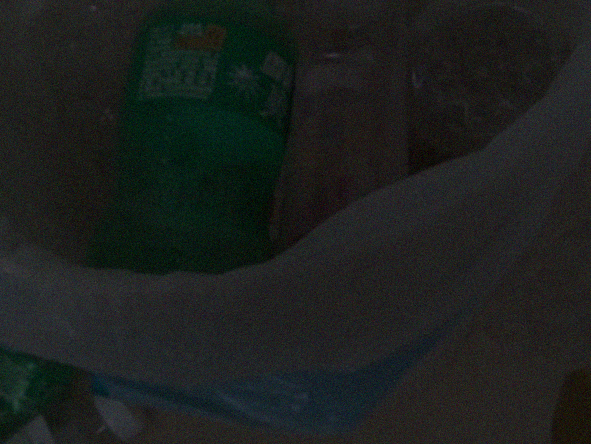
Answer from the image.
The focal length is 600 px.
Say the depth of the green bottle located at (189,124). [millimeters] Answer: 185 millimeters
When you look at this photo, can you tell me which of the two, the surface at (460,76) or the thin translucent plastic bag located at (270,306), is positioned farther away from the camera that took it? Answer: The surface at (460,76)
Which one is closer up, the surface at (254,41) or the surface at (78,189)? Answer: The surface at (254,41)
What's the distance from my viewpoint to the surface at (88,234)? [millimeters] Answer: 287 millimeters
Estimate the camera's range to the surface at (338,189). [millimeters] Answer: 187 millimeters
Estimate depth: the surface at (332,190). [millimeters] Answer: 188 millimeters
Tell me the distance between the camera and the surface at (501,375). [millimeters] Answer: 408 millimeters
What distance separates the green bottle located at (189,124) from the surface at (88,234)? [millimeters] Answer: 129 millimeters
